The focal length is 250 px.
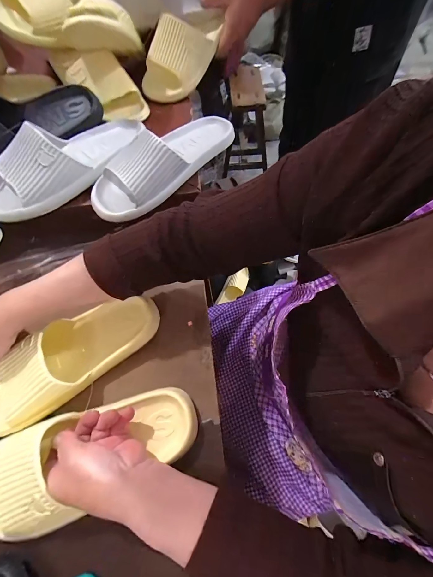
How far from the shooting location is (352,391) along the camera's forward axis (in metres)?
0.227

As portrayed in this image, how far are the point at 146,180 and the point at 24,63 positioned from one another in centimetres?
53.1

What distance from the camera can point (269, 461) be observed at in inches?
18.51

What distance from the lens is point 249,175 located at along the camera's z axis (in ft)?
4.700

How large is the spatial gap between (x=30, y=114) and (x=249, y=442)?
700 mm

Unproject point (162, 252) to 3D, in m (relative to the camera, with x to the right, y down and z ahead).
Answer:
(-0.061, -0.042, 0.286)

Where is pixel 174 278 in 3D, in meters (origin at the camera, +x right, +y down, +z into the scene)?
(-0.052, -0.014, 0.317)

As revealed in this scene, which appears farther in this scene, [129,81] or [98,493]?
[129,81]

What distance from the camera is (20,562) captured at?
0.933 ft

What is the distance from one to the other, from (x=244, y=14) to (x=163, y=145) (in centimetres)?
40.3

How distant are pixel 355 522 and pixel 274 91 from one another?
2024mm

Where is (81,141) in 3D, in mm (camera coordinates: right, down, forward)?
(-235, -257, 438)

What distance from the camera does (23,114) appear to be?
42.0 cm

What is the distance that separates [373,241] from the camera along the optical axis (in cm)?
16.9

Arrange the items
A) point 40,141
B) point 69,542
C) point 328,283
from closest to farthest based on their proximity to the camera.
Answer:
point 328,283, point 69,542, point 40,141

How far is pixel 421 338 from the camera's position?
144 millimetres

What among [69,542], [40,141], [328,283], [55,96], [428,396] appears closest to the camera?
[428,396]

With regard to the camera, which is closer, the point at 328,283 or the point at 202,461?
the point at 328,283

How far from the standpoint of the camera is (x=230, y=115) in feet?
4.770

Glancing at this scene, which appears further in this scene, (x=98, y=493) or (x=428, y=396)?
(x=98, y=493)

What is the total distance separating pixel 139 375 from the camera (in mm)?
354

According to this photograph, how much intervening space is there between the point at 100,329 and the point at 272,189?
11.55 inches

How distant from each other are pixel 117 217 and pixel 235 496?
389 mm
